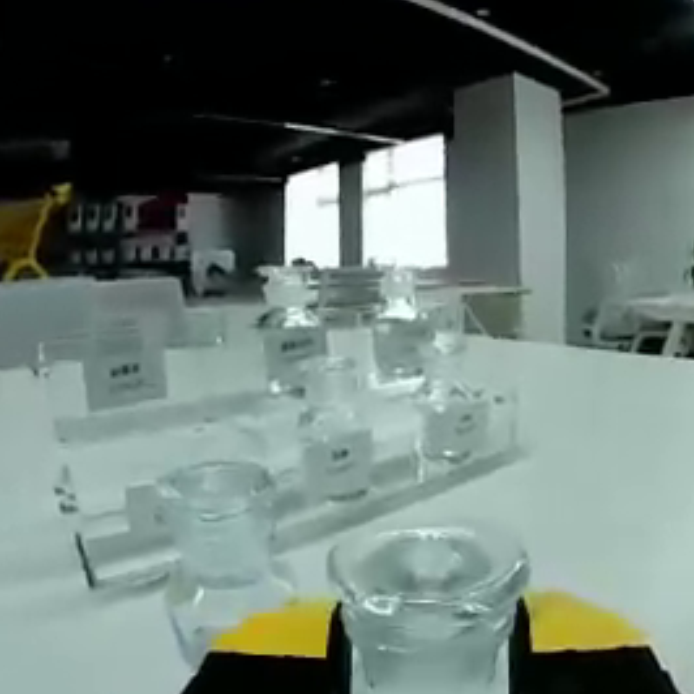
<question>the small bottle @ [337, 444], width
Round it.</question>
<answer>4 centimeters</answer>
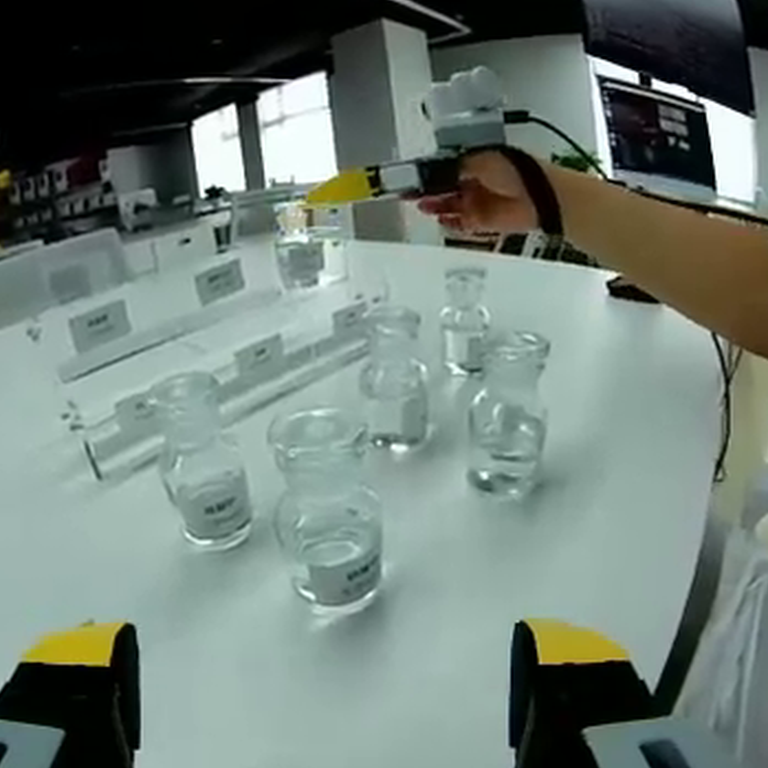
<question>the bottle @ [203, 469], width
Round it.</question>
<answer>4 centimeters</answer>
